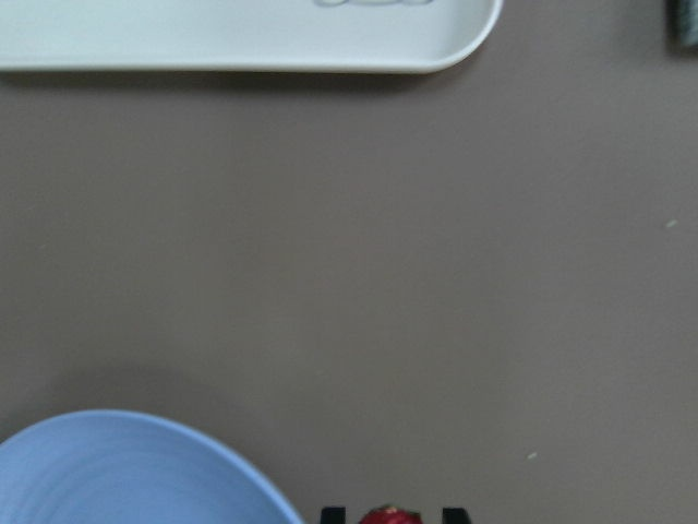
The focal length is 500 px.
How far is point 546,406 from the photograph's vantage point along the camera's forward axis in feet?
0.755

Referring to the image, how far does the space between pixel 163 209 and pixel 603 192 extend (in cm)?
21.7

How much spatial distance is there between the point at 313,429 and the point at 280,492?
3.7cm

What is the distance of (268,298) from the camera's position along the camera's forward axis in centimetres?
25.7

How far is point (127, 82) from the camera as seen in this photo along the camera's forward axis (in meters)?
0.272

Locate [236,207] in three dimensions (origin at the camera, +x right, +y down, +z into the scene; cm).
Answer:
(-5.9, -2.7, 26.0)

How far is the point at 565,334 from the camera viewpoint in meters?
0.229

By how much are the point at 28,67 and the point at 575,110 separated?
0.929ft

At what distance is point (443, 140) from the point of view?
0.239m

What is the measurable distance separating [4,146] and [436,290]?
0.841 ft

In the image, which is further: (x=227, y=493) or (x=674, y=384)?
(x=227, y=493)

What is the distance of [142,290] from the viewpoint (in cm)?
27.0

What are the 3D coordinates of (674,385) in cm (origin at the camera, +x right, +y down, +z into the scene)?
(14.2, 5.5, 22.0)

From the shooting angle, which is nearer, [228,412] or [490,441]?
[490,441]

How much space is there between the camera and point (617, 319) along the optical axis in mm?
225

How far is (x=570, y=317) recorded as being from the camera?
0.228 meters

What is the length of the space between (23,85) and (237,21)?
13.2 centimetres

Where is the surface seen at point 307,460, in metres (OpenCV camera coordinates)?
(-0.022, 0.100, 0.252)

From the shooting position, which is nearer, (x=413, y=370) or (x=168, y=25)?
(x=413, y=370)

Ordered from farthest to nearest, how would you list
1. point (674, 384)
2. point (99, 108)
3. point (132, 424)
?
1. point (99, 108)
2. point (132, 424)
3. point (674, 384)

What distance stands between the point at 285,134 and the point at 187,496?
191 mm

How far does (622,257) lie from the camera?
8.83 inches

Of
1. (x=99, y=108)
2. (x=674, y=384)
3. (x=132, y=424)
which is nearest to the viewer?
(x=674, y=384)
